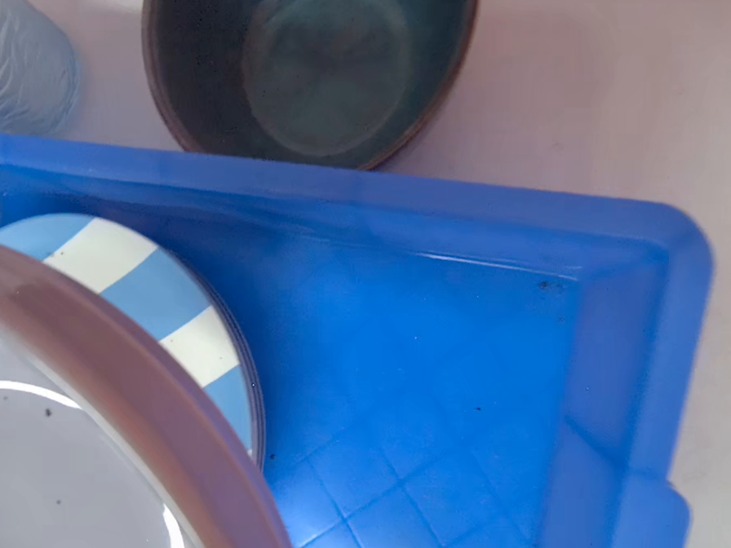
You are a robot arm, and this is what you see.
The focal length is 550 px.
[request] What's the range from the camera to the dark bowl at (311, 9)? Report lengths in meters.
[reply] It's about 0.291 meters away.
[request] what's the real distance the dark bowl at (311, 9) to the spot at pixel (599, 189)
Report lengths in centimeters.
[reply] Somewhere around 16.3 centimeters.
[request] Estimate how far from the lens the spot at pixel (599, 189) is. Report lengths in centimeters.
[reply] I'd estimate 27.3 centimeters.
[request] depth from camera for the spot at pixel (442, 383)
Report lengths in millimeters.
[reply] 275 millimeters.
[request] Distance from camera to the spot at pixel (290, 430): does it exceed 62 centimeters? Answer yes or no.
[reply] No.
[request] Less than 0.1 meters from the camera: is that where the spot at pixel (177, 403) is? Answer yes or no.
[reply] Yes.
